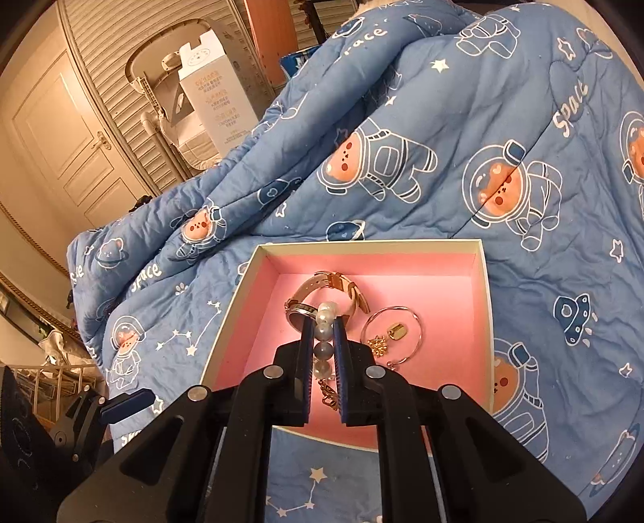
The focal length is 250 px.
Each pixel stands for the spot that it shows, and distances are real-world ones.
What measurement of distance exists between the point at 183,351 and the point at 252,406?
0.217 meters

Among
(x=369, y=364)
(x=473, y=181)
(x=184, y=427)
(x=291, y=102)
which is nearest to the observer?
(x=184, y=427)

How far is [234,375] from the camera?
19.0 centimetres

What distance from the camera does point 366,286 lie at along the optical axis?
221 millimetres

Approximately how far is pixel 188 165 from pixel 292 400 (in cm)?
133.3

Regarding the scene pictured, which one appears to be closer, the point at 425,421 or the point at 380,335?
the point at 425,421

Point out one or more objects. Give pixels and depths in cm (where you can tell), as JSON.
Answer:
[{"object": "gold chain", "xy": [328, 396]}, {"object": "white carton", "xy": [213, 105], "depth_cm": 40.0}, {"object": "pearl bracelet", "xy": [324, 322]}, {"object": "quilt", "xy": [463, 121], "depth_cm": 15.0}, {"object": "box", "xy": [485, 306], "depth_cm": 13.3}]

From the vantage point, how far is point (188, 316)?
0.252 meters

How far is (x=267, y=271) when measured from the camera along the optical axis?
245 mm

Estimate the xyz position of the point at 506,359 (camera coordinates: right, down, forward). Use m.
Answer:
(0.142, 0.076, 0.138)

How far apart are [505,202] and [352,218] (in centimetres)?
15.1

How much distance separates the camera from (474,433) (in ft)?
0.162

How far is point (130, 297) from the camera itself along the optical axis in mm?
270

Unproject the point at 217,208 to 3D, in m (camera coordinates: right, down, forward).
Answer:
(-0.122, -0.060, 0.269)

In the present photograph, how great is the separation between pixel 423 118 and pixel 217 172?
26.0 centimetres

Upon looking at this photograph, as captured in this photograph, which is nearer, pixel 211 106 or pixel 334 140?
pixel 334 140

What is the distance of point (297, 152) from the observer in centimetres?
24.5

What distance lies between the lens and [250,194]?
0.863 ft
